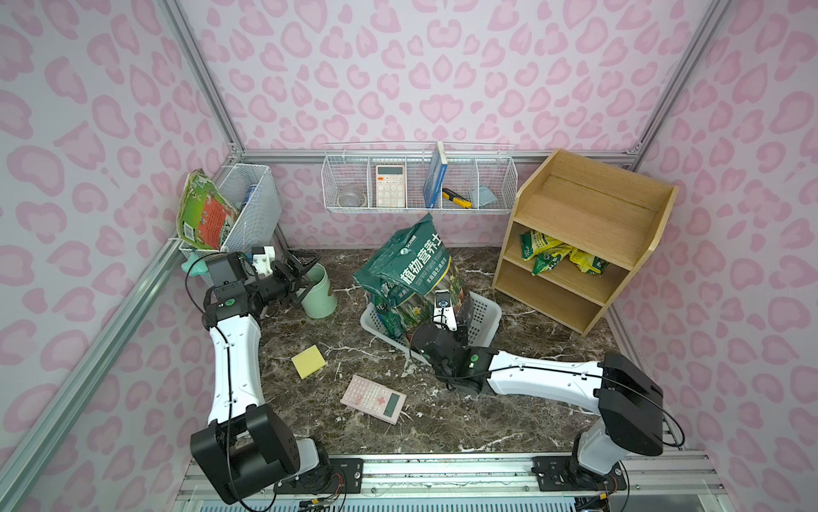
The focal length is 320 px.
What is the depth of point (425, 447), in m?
0.791
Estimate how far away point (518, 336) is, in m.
0.987
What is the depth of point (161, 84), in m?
0.694
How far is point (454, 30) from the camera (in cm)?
75.7
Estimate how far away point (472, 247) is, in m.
1.229
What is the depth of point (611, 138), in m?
0.952
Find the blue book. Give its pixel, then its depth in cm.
(435, 172), 89.3 cm
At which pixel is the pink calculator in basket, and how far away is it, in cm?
(390, 190), 96.5 cm
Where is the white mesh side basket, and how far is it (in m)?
(257, 197), 0.890 m
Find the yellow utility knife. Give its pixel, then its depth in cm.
(460, 200), 98.4 cm
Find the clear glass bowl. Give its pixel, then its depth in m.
(346, 199), 0.984 m
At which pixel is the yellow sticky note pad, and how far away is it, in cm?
(306, 363), 93.6 cm
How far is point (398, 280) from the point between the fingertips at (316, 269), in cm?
20.1
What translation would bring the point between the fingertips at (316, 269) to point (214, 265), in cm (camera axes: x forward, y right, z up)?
-18.9, -12.2, 0.6
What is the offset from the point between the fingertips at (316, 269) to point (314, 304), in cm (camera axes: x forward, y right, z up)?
23.6, -8.3, -10.8
